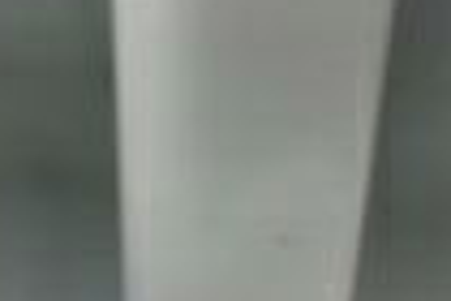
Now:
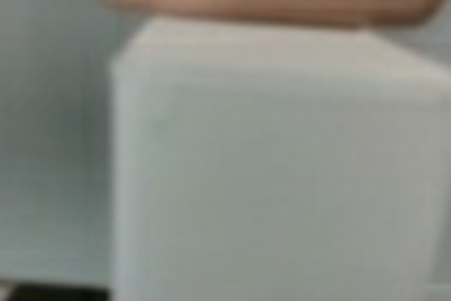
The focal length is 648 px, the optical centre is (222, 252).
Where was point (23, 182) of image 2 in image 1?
out of view
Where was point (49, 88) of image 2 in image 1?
out of view
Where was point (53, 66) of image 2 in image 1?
out of view
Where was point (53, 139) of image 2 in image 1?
out of view
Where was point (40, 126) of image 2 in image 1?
out of view
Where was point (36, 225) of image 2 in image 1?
out of view
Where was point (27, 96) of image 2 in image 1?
out of view
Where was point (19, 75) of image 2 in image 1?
out of view
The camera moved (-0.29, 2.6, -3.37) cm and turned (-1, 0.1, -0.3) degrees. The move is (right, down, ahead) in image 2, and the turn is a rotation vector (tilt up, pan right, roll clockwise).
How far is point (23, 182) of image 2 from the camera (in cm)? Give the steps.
Same point in image 1: out of view, so can't triangulate
Estimated depth ≈ 17.6 cm
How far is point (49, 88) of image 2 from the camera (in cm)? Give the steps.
Same point in image 1: out of view, so can't triangulate
Estimated depth ≈ 16.5 cm
